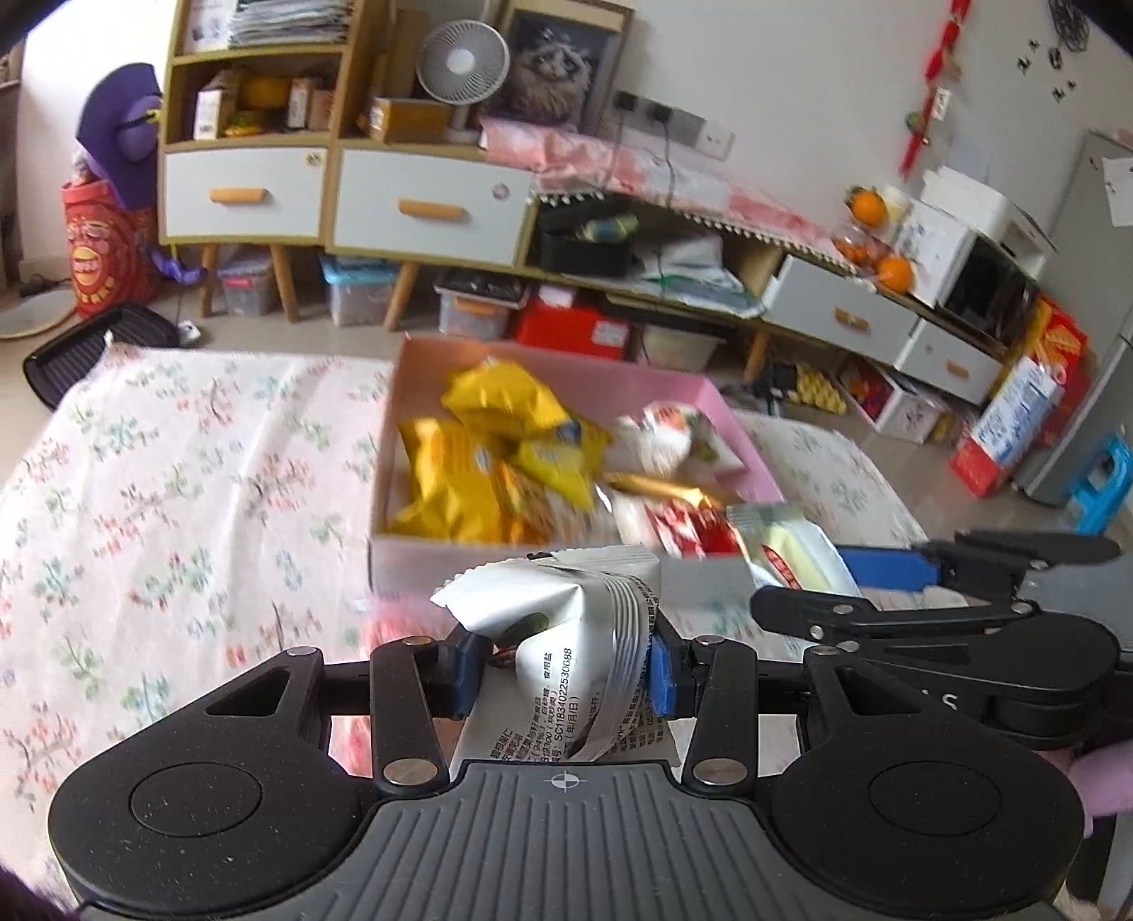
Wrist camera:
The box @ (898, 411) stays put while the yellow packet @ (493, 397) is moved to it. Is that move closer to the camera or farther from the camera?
farther

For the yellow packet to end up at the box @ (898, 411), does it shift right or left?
right

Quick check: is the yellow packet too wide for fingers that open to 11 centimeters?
no

